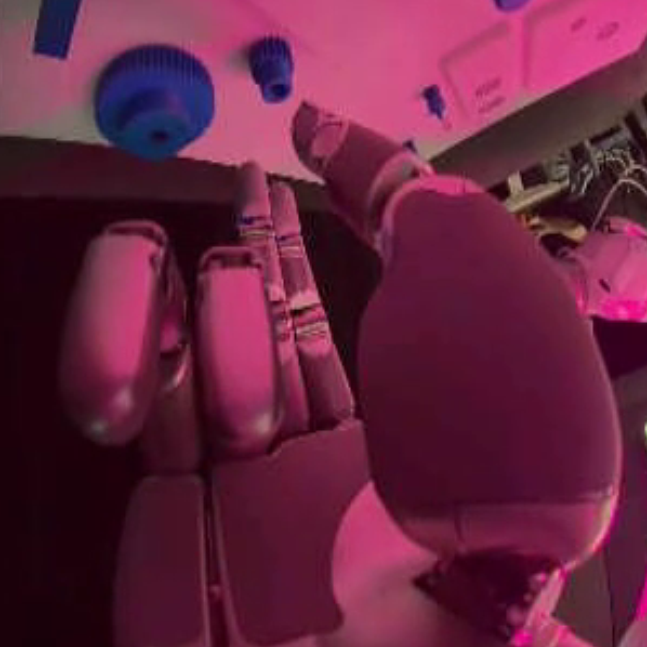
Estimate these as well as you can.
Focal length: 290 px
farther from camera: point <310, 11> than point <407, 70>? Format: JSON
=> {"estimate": false}
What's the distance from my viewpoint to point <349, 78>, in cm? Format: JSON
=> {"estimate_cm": 15.1}
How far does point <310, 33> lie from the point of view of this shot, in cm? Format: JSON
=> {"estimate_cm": 10.8}
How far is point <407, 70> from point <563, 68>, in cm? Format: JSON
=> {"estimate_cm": 17.6}
